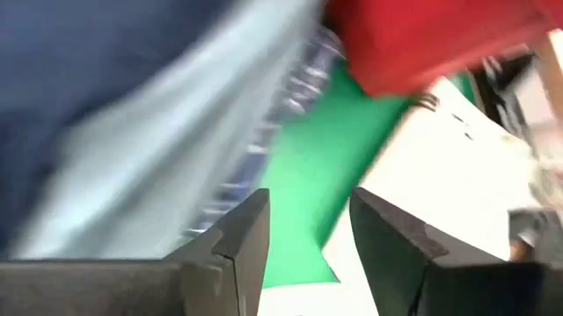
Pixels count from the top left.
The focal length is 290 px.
Estimate the camera's range to the spot at (396, 290).
A) 2.8 inches B) 1.6 inches
A)
If I'm looking through this camera, how far away is the spot at (308, 139)?
A) 26.3 inches B) 40.0 inches C) 17.2 inches D) 11.3 inches
D)
I need to know if the spot at (426, 206) is closer than 20 inches to the camera.
A) No B) Yes
B)
